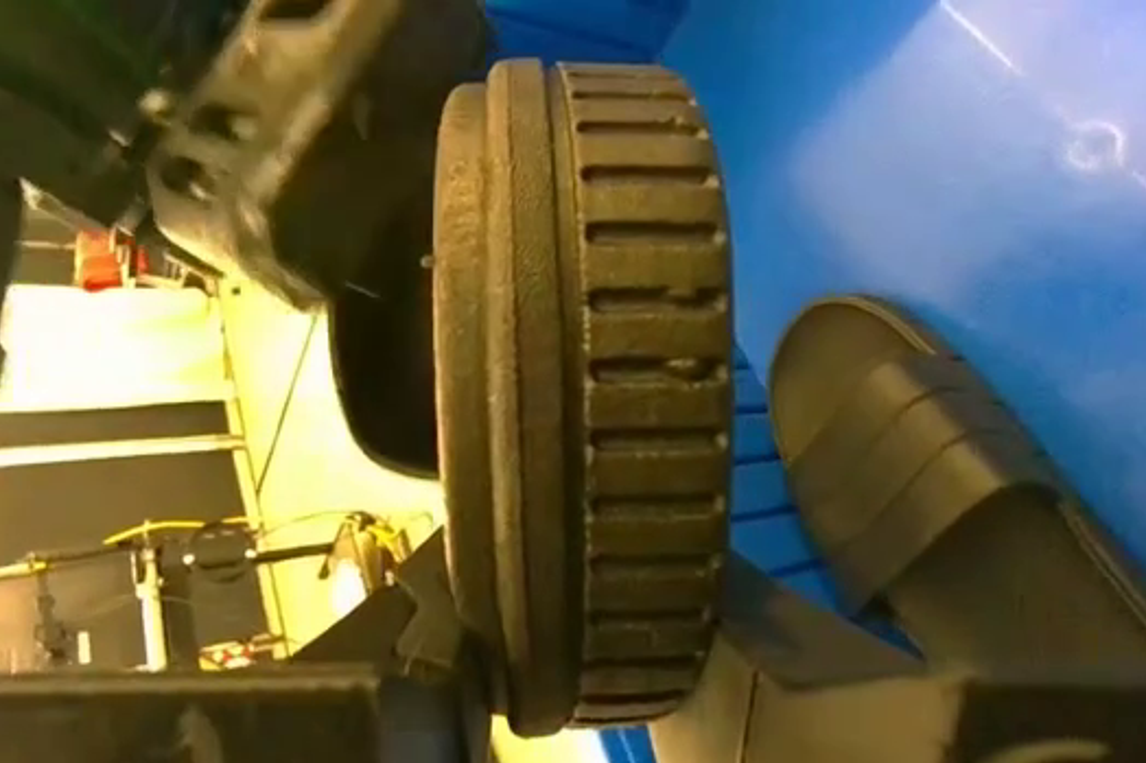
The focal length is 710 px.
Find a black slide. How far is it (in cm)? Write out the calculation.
Position in the image: (959, 536)
Endpoints: (852, 604), (1038, 449)
Apparent span = √((1038 - 852)² + (604 - 449)²) = 242 px
Actual span ≈ 9.9 cm
Depth = focal length · actual span / apparent span = 710 · 9.9 / 242 = 29.0 cm
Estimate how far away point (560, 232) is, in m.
0.067
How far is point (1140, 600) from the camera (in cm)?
23.8
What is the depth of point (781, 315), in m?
0.404
